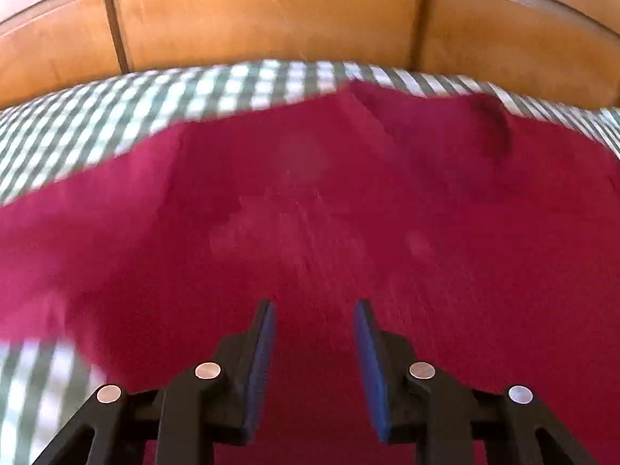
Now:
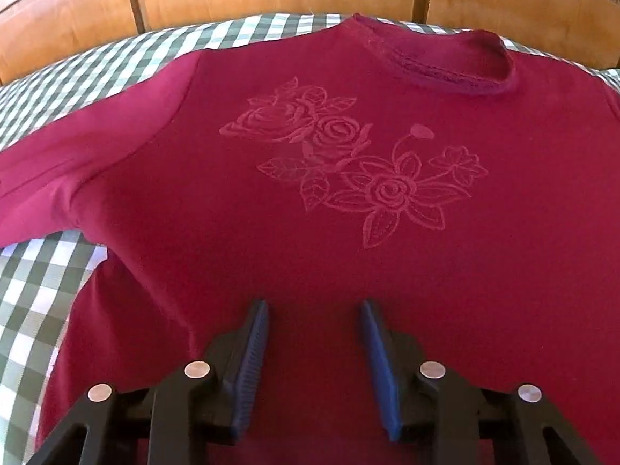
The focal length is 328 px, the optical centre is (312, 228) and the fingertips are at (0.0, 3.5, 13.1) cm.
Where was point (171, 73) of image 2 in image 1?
[153, 154]
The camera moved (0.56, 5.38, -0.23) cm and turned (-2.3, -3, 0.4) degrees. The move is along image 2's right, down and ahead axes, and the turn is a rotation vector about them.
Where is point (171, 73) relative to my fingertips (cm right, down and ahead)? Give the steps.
In image 1: (153, 154)
Lens distortion: too large to triangulate
Estimated depth ~ 20.9 cm
Right of the camera ~ -10.5 cm
Down from the camera ~ -11.6 cm
Offset = (right, down, depth) - fingertips = (-10.5, -11.6, 20.9) - (0.0, 3.5, 13.1) = (-10.5, -15.1, 7.8) cm
Between the fingers? no
